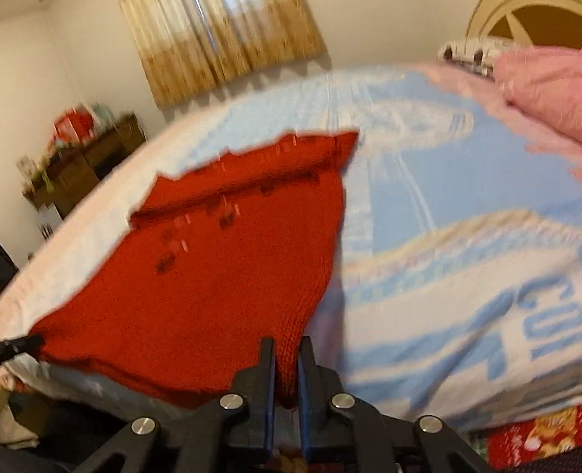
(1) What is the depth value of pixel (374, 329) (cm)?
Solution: Approximately 15.0 cm.
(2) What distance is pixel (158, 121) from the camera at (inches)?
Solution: Approximately 94.1 in.
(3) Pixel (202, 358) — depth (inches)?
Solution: Approximately 5.8 in.
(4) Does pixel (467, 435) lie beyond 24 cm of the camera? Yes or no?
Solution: No.
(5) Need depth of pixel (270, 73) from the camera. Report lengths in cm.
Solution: Approximately 208.5 cm.
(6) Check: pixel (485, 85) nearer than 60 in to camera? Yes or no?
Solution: Yes.
